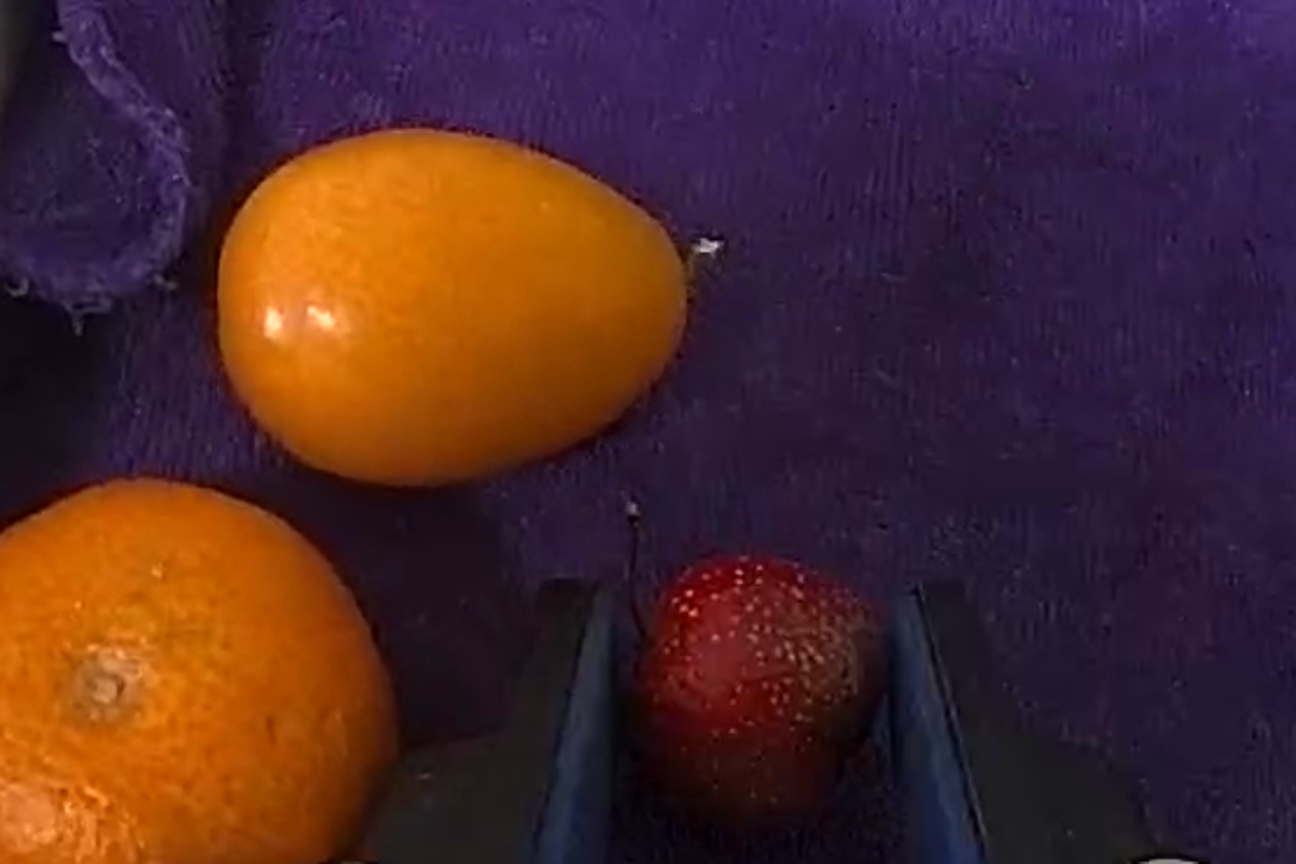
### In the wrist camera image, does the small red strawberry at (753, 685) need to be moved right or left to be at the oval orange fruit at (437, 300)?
left

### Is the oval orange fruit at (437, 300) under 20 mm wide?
no

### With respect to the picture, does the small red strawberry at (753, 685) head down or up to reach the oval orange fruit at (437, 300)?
up

